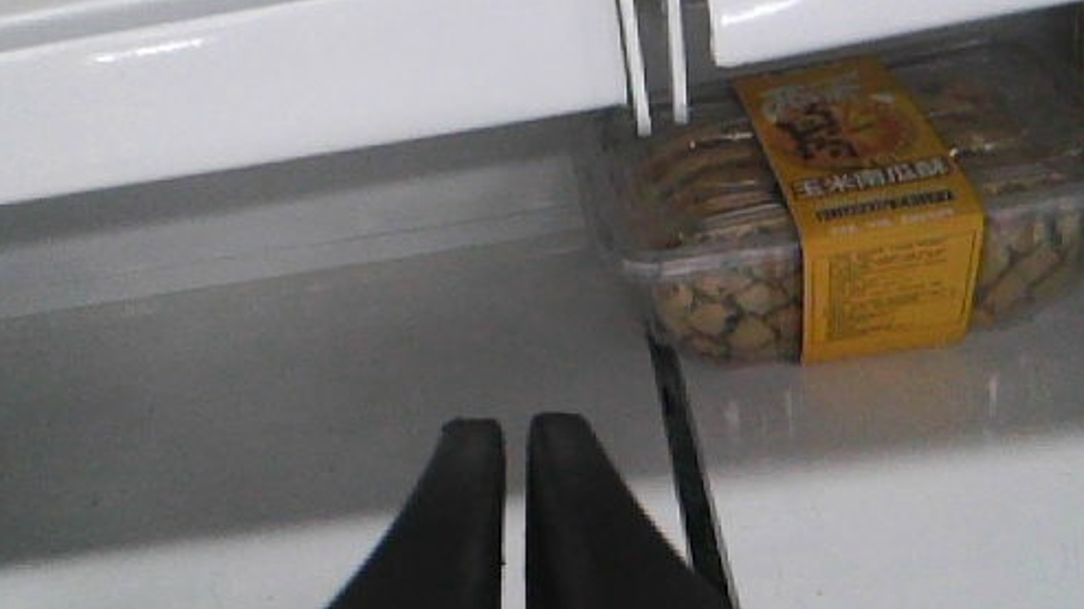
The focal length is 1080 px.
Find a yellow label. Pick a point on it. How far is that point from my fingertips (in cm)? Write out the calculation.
Where the fingertips would meet: pixel (507, 500), depth: about 12.0 cm
Yellow label: pixel (863, 205), depth: about 45.8 cm
Forward = object depth - fingertip depth = 45.8 - 12.0 = 33.8 cm
Right of the fingertips: about 15.0 cm
Down from the fingertips: about -4.0 cm
Total distance = sqrt(forward^2 + right^2 + down^2) = sqrt(33.8^2 + 15.0^2 + (-4.0)^2) = 37.2 cm
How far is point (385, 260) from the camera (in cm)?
65.8
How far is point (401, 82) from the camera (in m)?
0.20
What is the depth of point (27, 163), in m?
0.21
